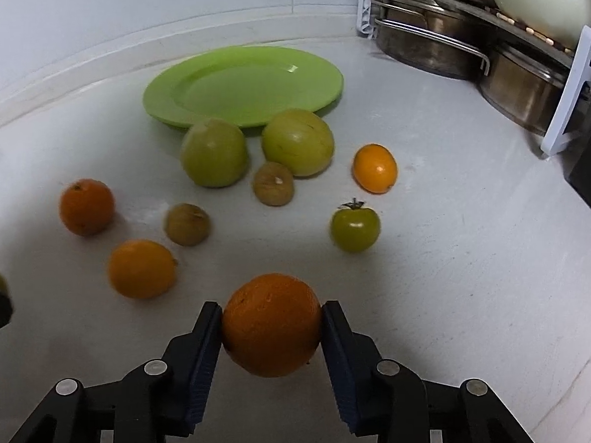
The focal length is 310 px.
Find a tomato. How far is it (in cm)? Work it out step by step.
Position in the image: (354, 223)
Endpoints: (337, 245), (372, 209)
Size in pixels = sqrt((372 - 337)^2 + (245 - 209)^2) = 50 px
True size: about 2.9 cm
Distance = focal length * true size / size in pixels = 310 * 2.9 / 50 = 18.0 cm
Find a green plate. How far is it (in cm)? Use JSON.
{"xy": [242, 85], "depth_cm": 32.8}
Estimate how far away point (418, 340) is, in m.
0.143
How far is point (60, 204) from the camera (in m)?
0.181
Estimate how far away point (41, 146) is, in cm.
29.4
